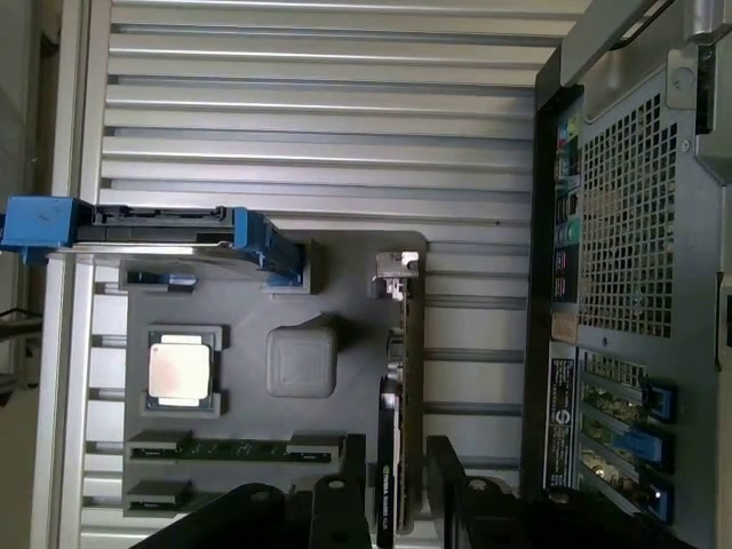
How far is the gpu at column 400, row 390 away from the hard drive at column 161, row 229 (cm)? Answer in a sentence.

I get 15.1 centimeters.

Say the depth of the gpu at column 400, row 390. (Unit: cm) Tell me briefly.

25.5 centimeters or so.

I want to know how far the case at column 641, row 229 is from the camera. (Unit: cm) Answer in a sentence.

The camera is 21.5 centimeters from the case at column 641, row 229.

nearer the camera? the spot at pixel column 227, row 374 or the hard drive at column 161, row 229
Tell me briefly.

The hard drive at column 161, row 229, I think.

